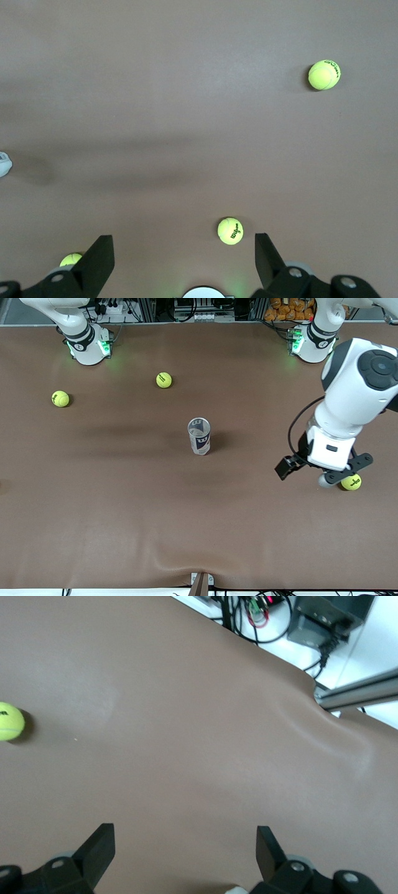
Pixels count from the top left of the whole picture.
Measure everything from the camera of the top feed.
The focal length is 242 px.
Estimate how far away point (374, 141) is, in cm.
61.6
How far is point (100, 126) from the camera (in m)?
0.627
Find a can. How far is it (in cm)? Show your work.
Position in the image: (3, 164)
Edges: (6, 153), (6, 174)
Apparent size = 174 − 153 = 21 px
Actual size ≈ 5.7 cm
Distance = focal length × actual size / apparent size = 242 × 5.7 / 21 = 65.7 cm
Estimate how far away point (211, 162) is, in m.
0.640
